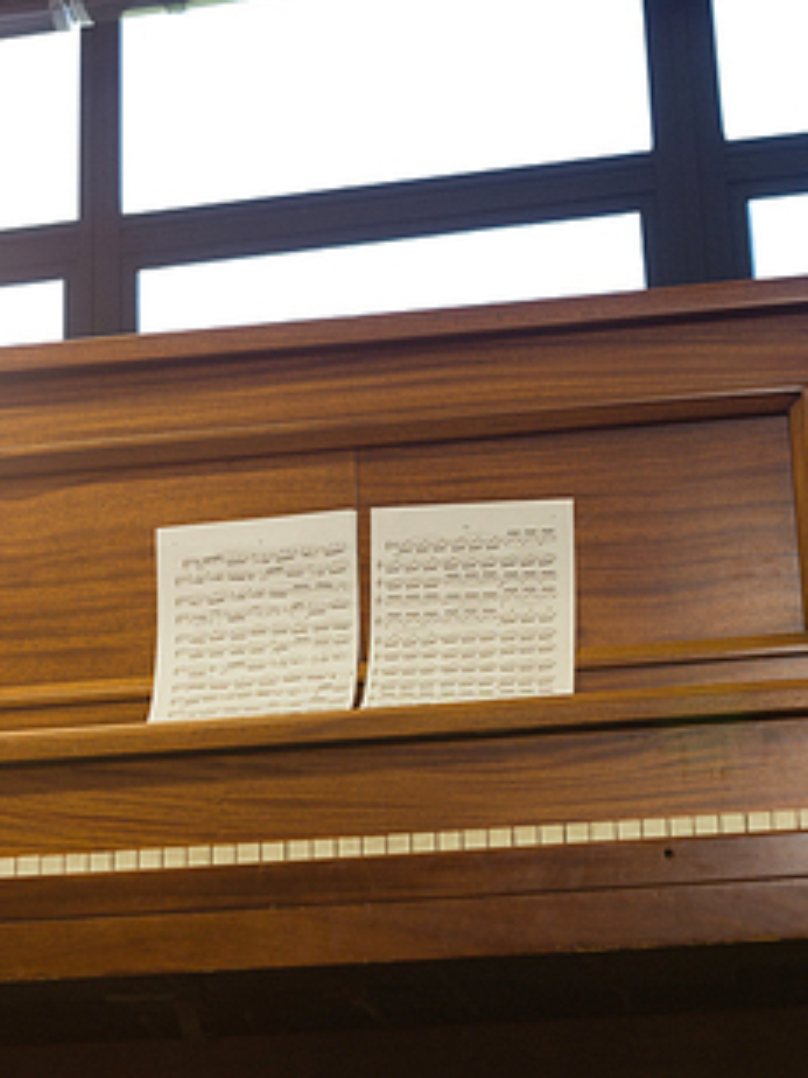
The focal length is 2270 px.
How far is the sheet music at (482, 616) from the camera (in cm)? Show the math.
Edge pixels: (370, 603), (576, 604)
True span ≈ 23.6 cm
Apparent span = sqrt((576 - 370)^2 + (604 - 603)^2) = 206 px
Distance = focal length * true span / apparent span = 2270 * 23.6 / 206 = 260.1 cm
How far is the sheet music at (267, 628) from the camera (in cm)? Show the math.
Edge pixels: (253, 518), (253, 717)
True span ≈ 23.2 cm
Apparent span = 717 - 518 = 199 px
Distance = focal length * true span / apparent span = 2270 * 23.2 / 199 = 264.6 cm
